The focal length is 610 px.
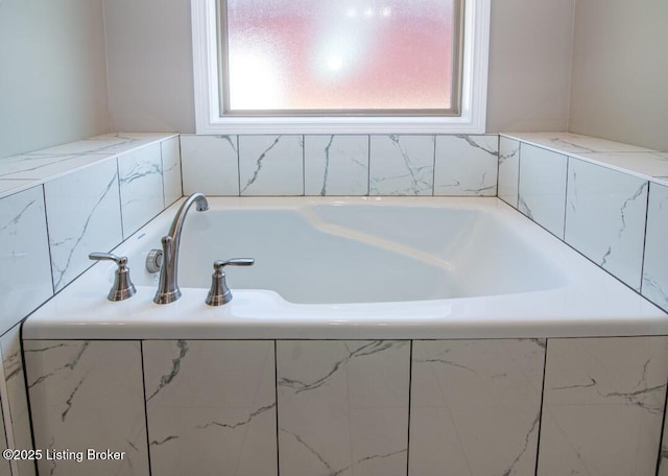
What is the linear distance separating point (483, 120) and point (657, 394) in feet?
4.97

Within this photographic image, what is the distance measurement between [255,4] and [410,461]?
83.0 inches

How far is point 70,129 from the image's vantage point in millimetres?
2188

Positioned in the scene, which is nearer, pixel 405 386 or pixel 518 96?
pixel 405 386

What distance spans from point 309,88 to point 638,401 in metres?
1.92

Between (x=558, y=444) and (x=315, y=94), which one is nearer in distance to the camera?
(x=558, y=444)

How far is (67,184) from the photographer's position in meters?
1.49

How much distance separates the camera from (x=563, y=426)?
1309 mm

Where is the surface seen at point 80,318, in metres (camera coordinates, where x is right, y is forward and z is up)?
(-0.53, 1.29, -0.17)

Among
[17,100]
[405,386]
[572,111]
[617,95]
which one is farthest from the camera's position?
[572,111]

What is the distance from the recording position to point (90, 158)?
1.77 meters

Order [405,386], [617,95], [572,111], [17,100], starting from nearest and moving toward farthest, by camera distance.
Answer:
[405,386] < [17,100] < [617,95] < [572,111]

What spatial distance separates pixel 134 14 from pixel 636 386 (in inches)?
89.3

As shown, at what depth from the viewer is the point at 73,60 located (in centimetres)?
222

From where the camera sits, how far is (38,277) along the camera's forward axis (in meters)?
1.33

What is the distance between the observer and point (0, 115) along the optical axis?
5.63ft

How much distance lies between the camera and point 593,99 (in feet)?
7.76

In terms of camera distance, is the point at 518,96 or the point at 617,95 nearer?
the point at 617,95

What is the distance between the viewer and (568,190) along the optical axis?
5.98ft

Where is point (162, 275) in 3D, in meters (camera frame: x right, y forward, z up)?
(-0.39, 1.39, -0.08)

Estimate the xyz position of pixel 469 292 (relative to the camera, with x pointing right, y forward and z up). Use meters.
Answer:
(0.48, 2.18, -0.19)

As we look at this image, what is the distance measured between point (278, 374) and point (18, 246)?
590mm

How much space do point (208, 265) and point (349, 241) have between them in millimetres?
561
